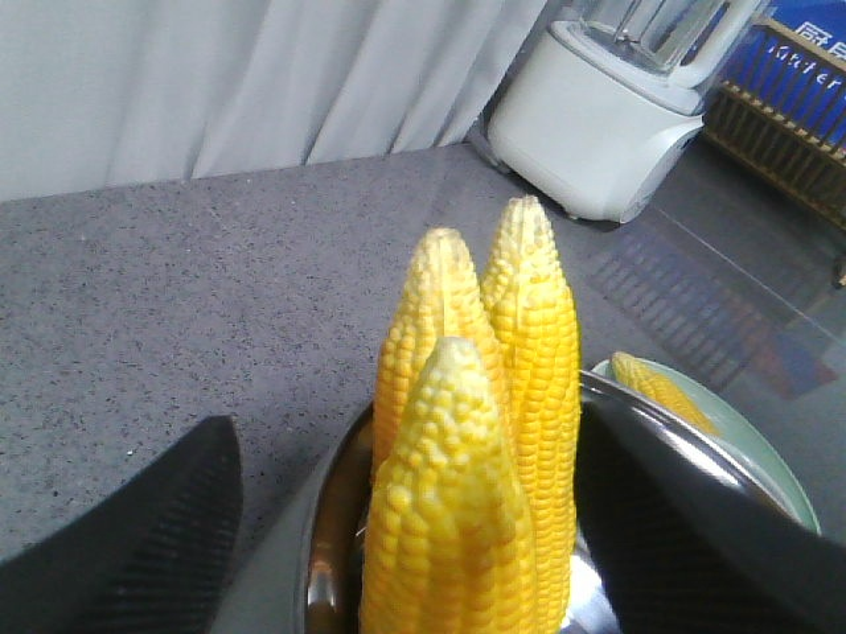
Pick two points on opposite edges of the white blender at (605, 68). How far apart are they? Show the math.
Actual size ~ 20.2 cm
Edges: (546, 31), (699, 129)
Size in pixels = sqrt((699 - 546)**2 + (129 - 31)**2) = 182 px
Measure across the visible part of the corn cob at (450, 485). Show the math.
Actual size ~ 3.3 cm
Edges: (374, 485), (518, 485)
Size in pixels = 518 - 374 = 144 px
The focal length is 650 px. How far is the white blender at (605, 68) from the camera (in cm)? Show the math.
Depth = focal length * actual size / size in pixels = 650 * 20.2 / 182 = 72.1 cm
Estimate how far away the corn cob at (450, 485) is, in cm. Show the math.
Depth = focal length * actual size / size in pixels = 650 * 3.3 / 144 = 14.9 cm
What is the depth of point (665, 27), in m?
0.739
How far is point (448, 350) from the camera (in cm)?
14.7
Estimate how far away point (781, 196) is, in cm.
130.0
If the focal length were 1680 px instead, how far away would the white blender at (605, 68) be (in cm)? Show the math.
Depth = focal length * actual size / size in pixels = 1680 * 20.2 / 182 = 186.5 cm
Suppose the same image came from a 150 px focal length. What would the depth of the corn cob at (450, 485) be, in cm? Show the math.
Depth = focal length * actual size / size in pixels = 150 * 3.3 / 144 = 3.4 cm
